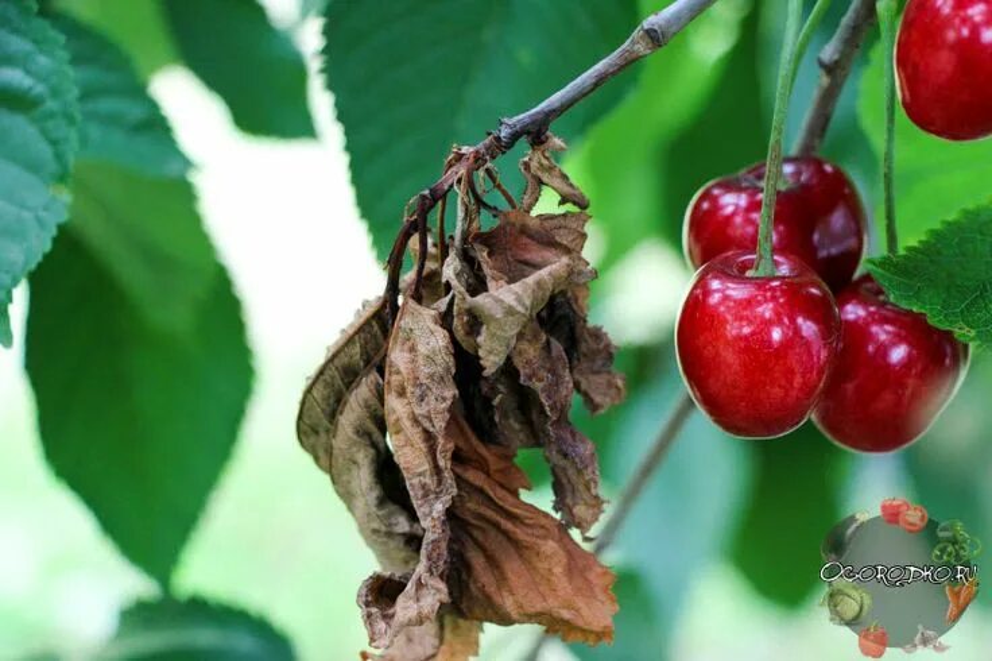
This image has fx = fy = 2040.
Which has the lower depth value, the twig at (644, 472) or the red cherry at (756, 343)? I'd say the red cherry.
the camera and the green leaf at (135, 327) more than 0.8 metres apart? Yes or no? no
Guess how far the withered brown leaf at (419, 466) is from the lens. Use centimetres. 24.0 centimetres from the camera.
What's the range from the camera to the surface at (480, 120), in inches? Somewhere near 12.0 inches.
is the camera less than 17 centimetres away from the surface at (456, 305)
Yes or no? no
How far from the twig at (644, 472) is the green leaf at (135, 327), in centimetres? About 9.2 centimetres, straight-line.
